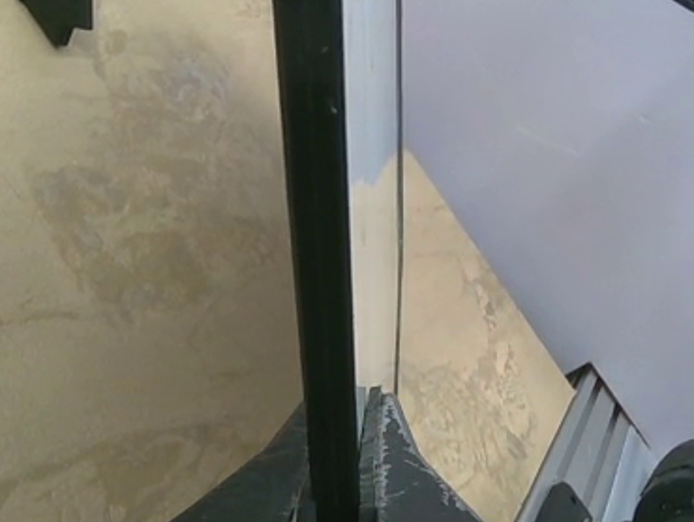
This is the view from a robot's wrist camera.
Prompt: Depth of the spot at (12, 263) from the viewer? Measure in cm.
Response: 29.5 centimetres

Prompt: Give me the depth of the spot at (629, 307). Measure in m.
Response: 0.640 metres

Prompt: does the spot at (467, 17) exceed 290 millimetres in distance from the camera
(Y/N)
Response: Y

